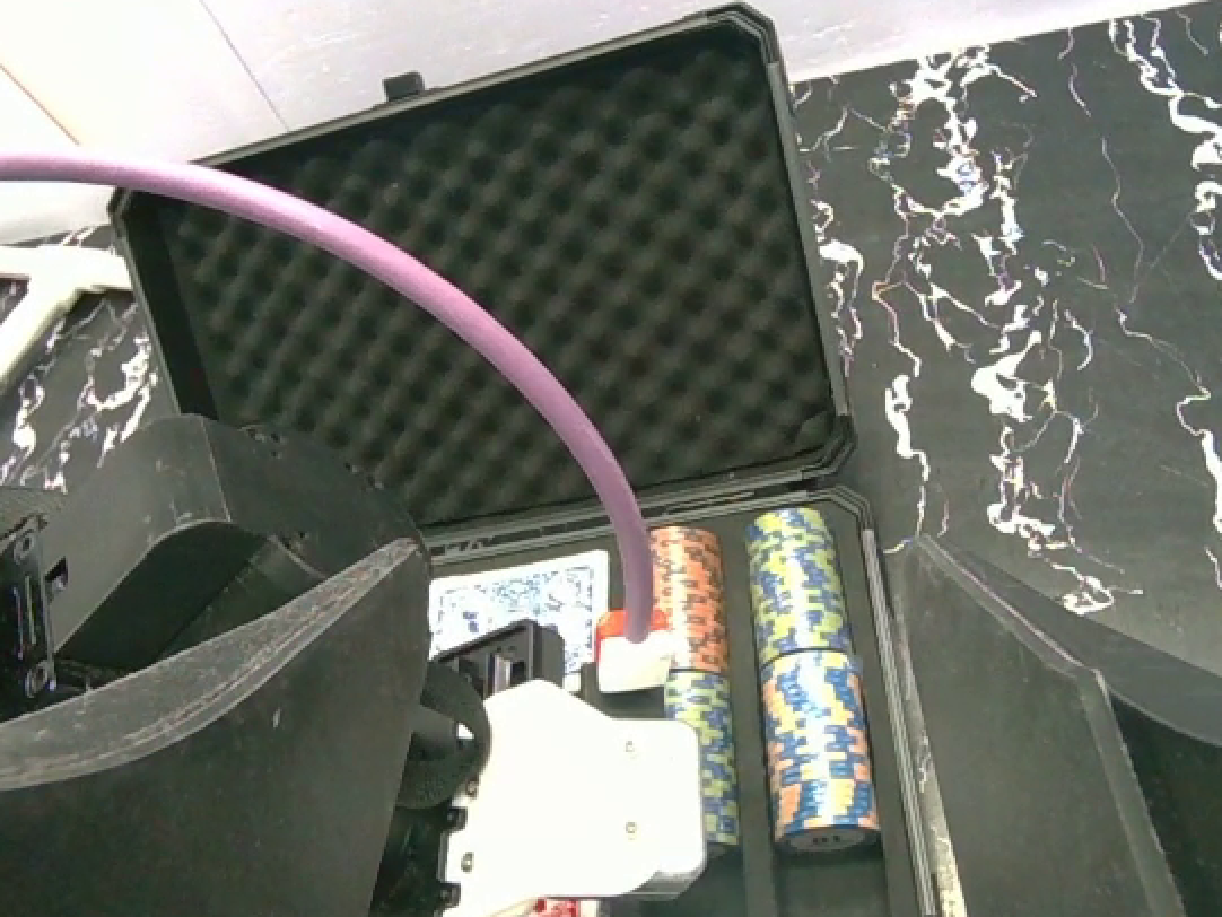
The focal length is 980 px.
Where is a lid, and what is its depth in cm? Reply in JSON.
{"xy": [588, 184], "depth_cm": 45.9}
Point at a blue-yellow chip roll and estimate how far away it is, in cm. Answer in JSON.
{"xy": [701, 683], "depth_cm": 39.6}
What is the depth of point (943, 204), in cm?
59.6
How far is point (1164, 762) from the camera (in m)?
0.07
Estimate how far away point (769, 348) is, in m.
0.46
